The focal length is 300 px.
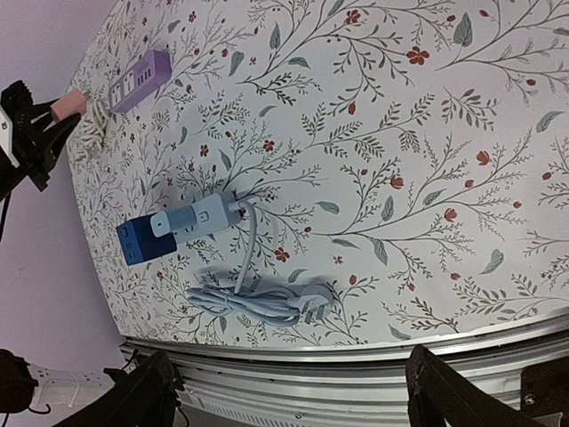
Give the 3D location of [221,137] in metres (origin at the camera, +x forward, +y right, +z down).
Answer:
(0.363, -0.079, -0.092)

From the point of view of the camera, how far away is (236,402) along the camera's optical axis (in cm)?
45.7

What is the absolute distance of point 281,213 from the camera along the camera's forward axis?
0.334 m

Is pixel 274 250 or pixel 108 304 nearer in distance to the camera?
pixel 274 250

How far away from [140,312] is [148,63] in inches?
19.52

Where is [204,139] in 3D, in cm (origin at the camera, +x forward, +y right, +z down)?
(38.1, -10.7, -9.5)

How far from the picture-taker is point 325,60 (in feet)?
0.892

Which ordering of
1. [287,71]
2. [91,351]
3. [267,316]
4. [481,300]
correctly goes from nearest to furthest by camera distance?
[481,300] < [287,71] < [267,316] < [91,351]

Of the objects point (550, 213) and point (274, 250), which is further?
point (274, 250)

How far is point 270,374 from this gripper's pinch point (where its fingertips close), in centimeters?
34.9

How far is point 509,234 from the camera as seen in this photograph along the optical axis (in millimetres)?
209

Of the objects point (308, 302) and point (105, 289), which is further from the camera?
point (105, 289)

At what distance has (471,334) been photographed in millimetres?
240

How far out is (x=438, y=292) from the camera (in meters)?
0.253

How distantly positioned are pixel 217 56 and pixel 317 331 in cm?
35.9

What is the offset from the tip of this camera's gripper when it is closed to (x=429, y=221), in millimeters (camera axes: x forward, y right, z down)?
(155, 126, -44)

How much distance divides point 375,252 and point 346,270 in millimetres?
38

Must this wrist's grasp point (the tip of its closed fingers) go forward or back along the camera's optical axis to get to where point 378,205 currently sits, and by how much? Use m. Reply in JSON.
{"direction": "forward", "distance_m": 0.180}

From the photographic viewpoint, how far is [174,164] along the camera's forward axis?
42.2cm

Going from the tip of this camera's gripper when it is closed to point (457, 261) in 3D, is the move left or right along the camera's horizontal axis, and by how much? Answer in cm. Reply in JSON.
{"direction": "right", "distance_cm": 15.2}

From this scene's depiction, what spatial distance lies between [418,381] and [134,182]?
1.740ft

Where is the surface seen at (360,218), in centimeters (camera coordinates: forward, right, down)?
(28.5, 7.2, 0.6)

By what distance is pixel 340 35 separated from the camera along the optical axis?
0.846 ft

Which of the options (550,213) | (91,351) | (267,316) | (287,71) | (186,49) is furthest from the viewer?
(91,351)

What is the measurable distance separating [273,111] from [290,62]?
56mm

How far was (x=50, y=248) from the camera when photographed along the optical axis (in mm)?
645

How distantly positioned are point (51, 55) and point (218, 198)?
2.064 feet
